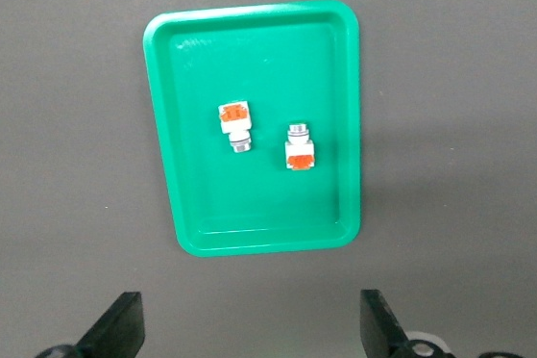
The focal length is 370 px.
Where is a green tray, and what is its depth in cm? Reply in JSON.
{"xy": [285, 59], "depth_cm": 48.8}
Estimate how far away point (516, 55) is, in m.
0.488
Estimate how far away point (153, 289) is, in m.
0.597
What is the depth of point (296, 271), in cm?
58.9
